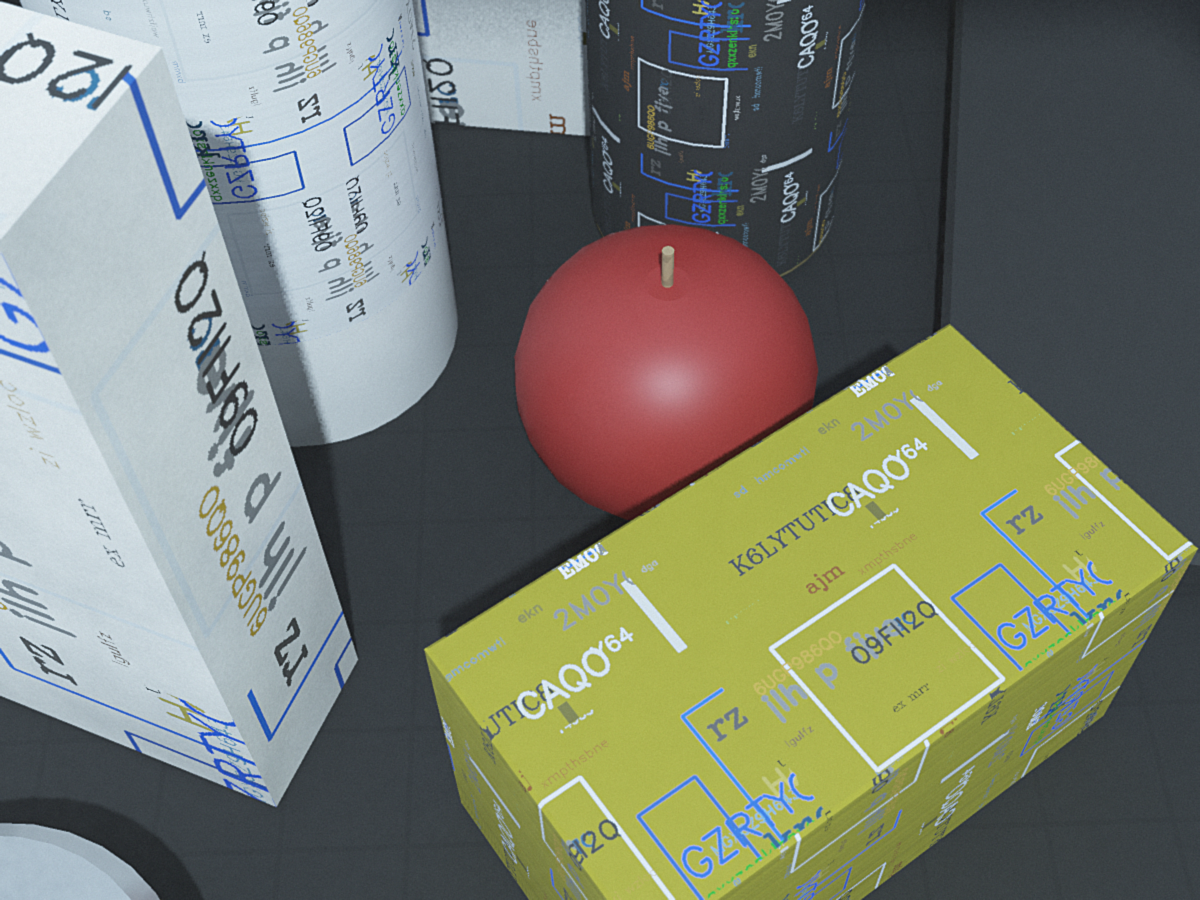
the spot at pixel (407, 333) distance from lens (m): 0.372
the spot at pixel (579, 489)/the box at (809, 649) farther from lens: spot at pixel (579, 489)
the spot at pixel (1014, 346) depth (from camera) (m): 0.384
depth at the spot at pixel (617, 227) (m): 0.405
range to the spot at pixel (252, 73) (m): 0.290
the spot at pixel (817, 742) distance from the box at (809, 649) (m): 0.017
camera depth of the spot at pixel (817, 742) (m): 0.261
